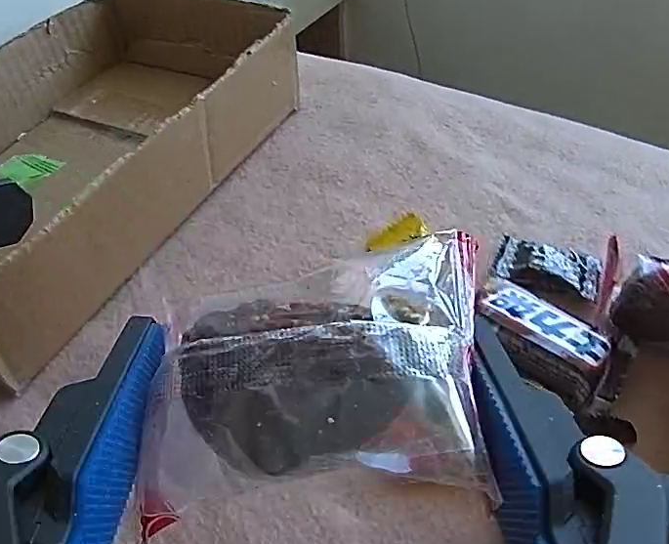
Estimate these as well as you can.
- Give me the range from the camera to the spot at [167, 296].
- Maybe 26.5 centimetres.
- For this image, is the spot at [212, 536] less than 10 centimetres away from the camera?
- nope
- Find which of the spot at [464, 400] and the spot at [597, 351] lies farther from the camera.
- My answer is the spot at [597, 351].
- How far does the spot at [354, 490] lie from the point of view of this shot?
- 20.1 centimetres.
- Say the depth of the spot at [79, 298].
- I'd estimate 23.9 centimetres.
